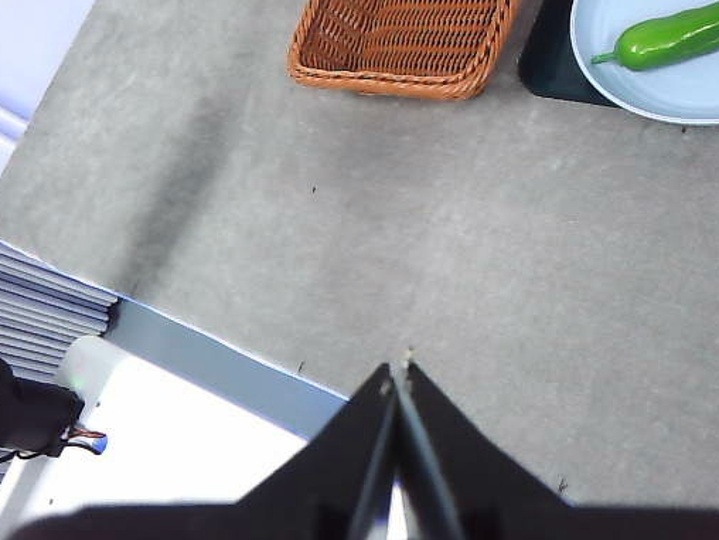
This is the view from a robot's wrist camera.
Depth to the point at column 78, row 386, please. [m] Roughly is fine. Somewhere near 0.65 m.
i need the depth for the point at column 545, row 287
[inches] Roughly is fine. About 17 in from the camera.
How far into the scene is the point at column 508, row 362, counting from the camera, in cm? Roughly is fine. The camera is 43 cm from the point at column 508, row 362.
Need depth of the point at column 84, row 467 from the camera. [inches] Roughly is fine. Around 24 in.
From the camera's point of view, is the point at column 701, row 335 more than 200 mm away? Yep.
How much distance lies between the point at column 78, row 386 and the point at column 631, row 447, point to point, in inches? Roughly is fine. Estimated: 20 in.
